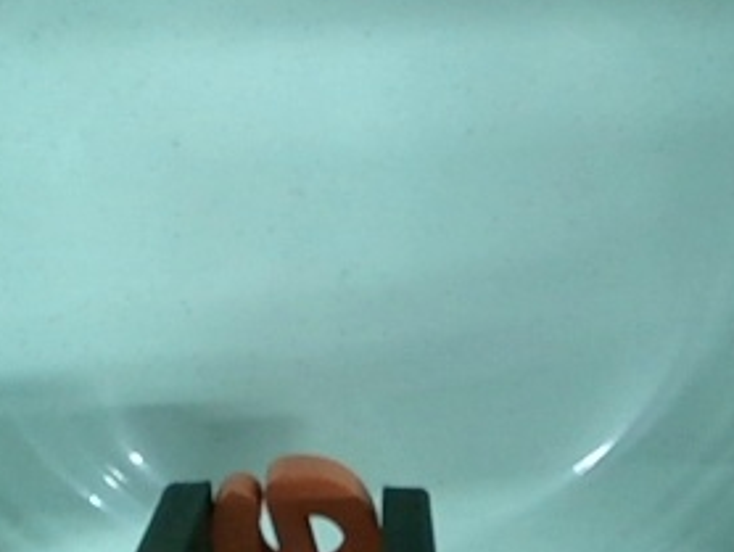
Estimate the camera's range to point (592, 268). Answer in a sentence.
Answer: Looking through the camera, point (592, 268) is about 7.1 in away.
Work out how far point (59, 349) is from the camera's viewpoint. Answer in a sentence.
Answer: Seen from the camera, point (59, 349) lies at a depth of 6.7 in.
Camera distance of point (304, 289)? Answer in a sentence.
Answer: Point (304, 289) lies at roughly 6.9 in from the camera.
please estimate depth for point (281, 394)
Answer in a sentence.
Answer: From the viewpoint of this photo, point (281, 394) is 7.2 in away.
Is the gap between the camera and point (241, 128) smaller than 10 in?
Answer: Yes.
Camera-to-point (521, 188) range? Answer in a sentence.
Answer: The camera sees point (521, 188) at a depth of 6.8 in.
Say the depth of point (320, 128). Answer in a sentence.
Answer: The depth of point (320, 128) is 6.3 in.
